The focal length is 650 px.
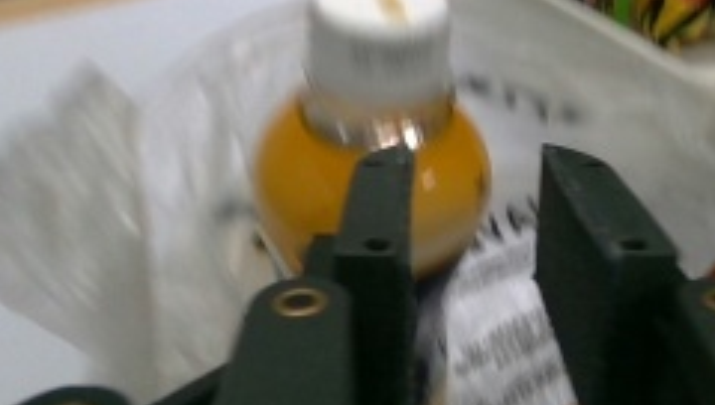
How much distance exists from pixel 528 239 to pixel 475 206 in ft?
0.535

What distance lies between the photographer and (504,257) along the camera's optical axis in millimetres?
296

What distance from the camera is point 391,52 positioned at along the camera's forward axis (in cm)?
12.4

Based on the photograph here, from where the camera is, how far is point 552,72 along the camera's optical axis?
1.093ft

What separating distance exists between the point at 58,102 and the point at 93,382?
18.8 centimetres

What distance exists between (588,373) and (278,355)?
0.041m

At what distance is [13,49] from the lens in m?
0.415

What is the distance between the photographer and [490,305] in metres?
0.278

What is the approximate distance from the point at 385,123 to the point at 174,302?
0.171m

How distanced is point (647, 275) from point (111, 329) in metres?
0.241

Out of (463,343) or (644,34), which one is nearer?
(463,343)

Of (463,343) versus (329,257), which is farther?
(463,343)

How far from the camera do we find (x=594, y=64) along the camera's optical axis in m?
0.313

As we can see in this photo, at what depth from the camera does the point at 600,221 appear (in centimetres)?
8.0

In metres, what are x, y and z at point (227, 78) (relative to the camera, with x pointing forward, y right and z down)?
(0.393, -0.077, -0.075)

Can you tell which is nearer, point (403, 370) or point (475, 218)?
point (403, 370)

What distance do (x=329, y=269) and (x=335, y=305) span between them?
13mm

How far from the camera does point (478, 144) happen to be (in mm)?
155

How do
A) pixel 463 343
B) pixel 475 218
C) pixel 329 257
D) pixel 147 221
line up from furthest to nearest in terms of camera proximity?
pixel 147 221
pixel 463 343
pixel 475 218
pixel 329 257

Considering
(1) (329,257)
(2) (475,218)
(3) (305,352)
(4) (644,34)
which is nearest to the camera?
(3) (305,352)

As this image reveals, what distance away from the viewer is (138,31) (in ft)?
1.419

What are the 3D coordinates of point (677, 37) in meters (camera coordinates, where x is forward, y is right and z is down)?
(0.414, 0.216, -0.111)

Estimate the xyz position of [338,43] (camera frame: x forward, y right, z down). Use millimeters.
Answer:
(127, -4, -31)
